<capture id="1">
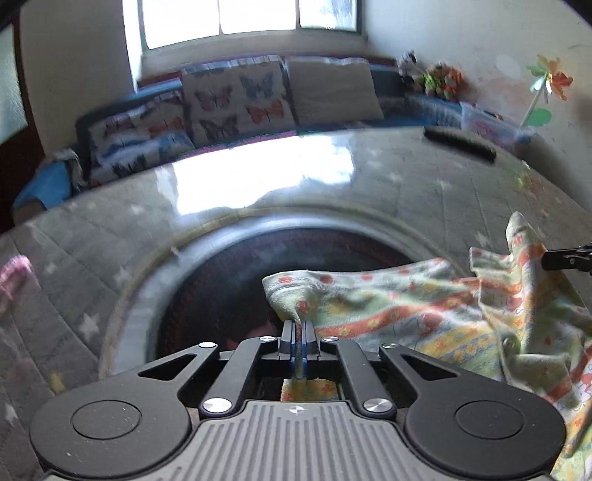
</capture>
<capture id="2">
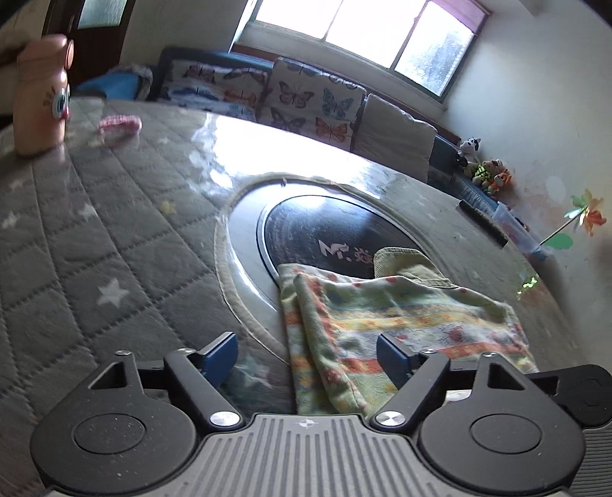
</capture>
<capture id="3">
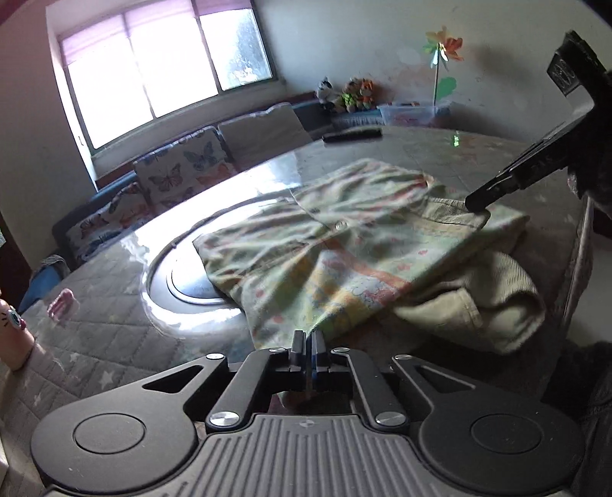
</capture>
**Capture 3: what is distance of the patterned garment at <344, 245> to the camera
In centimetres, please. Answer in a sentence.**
From where the picture was taken, the patterned garment at <344, 245> is about 25.8 centimetres away.

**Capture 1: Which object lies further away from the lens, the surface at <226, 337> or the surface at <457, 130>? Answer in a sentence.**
Ranking the surface at <226, 337> and the surface at <457, 130> by depth, the farther comes out as the surface at <457, 130>.

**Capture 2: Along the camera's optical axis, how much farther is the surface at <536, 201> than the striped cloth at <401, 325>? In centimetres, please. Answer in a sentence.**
Relative to the striped cloth at <401, 325>, the surface at <536, 201> is further back by 122.3 centimetres.

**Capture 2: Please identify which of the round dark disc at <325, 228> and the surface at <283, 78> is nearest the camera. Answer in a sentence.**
Measured from the camera, the closer of the round dark disc at <325, 228> and the surface at <283, 78> is the round dark disc at <325, 228>.

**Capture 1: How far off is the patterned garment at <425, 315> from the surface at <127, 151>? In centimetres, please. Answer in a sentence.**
The 3D distance between the surface at <127, 151> and the patterned garment at <425, 315> comes to 151.8 centimetres.

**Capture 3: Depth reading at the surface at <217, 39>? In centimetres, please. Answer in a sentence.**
The surface at <217, 39> lies at roughly 209.8 centimetres from the camera.

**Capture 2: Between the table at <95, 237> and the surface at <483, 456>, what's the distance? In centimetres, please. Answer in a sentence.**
The estimated distance from the surface at <483, 456> to the table at <95, 237> is 25.6 centimetres.

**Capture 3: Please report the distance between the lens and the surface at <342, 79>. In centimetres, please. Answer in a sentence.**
From the lens, the surface at <342, 79> is about 202.1 centimetres away.

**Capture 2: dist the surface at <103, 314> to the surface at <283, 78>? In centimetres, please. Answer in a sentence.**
From the surface at <103, 314> to the surface at <283, 78> it is 172.2 centimetres.

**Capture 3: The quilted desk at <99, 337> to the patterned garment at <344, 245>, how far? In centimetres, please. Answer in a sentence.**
Going straight from the quilted desk at <99, 337> to the patterned garment at <344, 245> covers 30.8 centimetres.

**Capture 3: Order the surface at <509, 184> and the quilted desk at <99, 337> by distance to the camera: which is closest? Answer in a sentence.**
In the depth comparison of the surface at <509, 184> and the quilted desk at <99, 337>, the closer one is the surface at <509, 184>.

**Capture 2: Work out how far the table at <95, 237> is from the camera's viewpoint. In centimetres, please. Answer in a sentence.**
In camera coordinates, the table at <95, 237> has a depth of 17.9 centimetres.

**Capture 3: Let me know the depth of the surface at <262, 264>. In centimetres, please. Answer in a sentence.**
The surface at <262, 264> lies at roughly 30.1 centimetres from the camera.

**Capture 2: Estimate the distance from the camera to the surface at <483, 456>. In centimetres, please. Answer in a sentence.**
Relative to the camera, the surface at <483, 456> sits at a depth of 4.2 centimetres.

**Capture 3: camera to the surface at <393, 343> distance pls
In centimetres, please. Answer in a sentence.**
The distance from the camera to the surface at <393, 343> is 17.5 centimetres.

